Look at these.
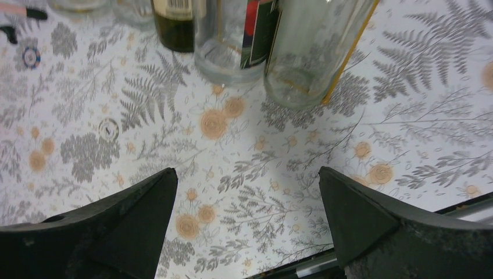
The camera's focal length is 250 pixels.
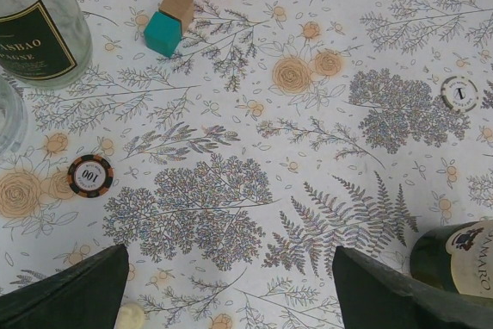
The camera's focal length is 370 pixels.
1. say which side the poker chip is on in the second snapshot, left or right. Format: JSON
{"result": "left"}
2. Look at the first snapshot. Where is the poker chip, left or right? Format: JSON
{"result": "left"}
